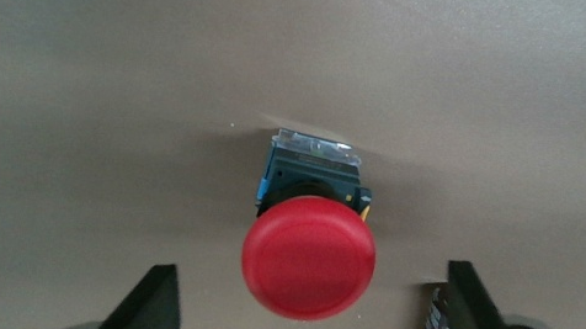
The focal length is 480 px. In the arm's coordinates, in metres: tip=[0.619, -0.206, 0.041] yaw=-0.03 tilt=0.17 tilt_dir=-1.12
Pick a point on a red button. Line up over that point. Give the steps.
Red button: pixel (308, 253)
Spot straight below the gripper: (314, 275)
Offset right in the picture: about -0.002 m
Offset up in the picture: about 0.025 m
Picture right, in the arm's axes = (cos(yaw), sin(yaw)) = (cos(-0.03), sin(-0.03)) = (1.000, -0.030)
Picture up, in the arm's axes = (-sin(yaw), cos(yaw)) = (0.030, 1.000)
Move = offset right * picture right + offset up * picture up = -0.002 * (1.000, -0.030) + 0.025 * (0.030, 1.000) = (-0.001, 0.025) m
Goal = tip + move = (0.619, -0.206) + (-0.001, 0.025) = (0.618, -0.181) m
Length of the move = sqrt((-0.001)^2 + 0.025^2) = 0.025 m
Lined up already (within 0.02 m)? 0.025 >= 0.02, so no
